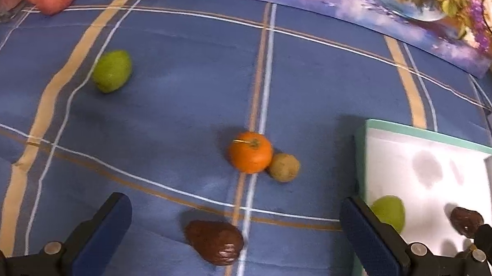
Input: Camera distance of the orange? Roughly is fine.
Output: 20 cm or so.
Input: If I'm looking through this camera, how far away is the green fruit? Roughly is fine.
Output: It's 23 cm away.
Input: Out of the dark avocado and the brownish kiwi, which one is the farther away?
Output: The more distant is the brownish kiwi.
